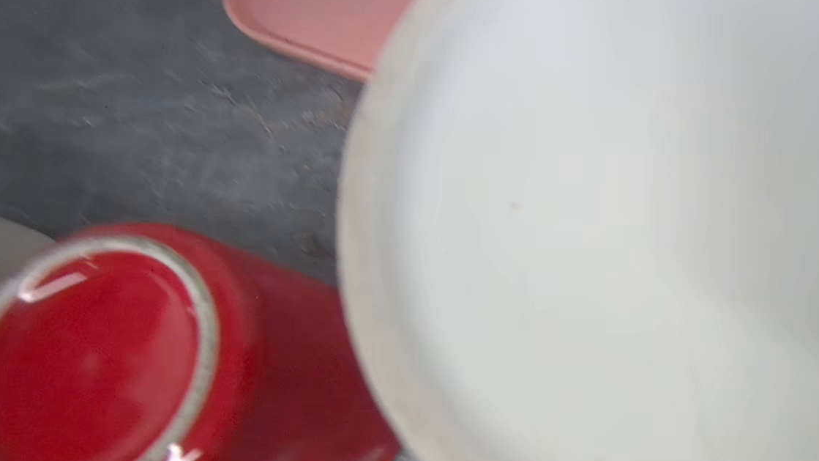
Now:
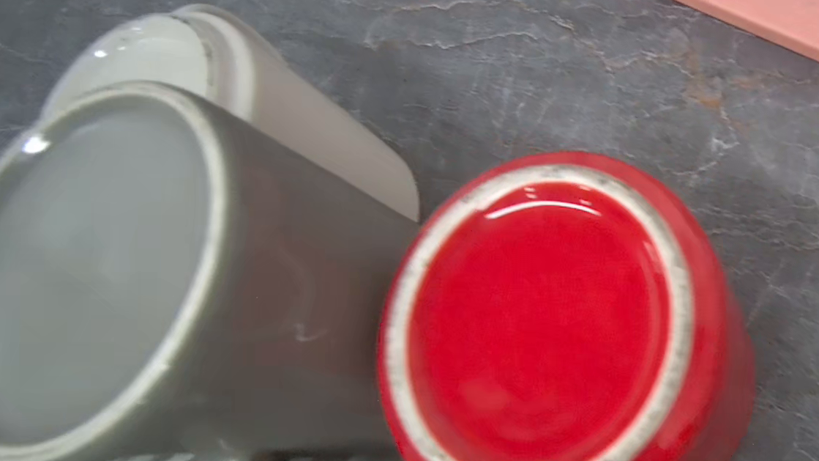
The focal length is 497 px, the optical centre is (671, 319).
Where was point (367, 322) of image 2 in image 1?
out of view
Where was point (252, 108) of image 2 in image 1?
out of view
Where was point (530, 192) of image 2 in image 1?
[82, 261]
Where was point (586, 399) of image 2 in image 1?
[135, 419]
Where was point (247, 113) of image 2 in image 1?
out of view
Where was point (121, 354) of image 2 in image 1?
out of view
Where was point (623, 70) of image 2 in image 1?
[282, 131]
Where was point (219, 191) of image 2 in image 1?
out of view
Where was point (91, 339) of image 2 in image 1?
out of view
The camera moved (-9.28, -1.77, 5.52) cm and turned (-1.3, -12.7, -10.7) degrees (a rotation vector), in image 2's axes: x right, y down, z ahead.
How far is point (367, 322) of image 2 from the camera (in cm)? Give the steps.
In image 1: out of view, so can't triangulate
Estimated depth ≈ 12.4 cm
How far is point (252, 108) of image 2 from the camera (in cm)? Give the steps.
In image 1: out of view, so can't triangulate
Estimated depth ≈ 15.2 cm
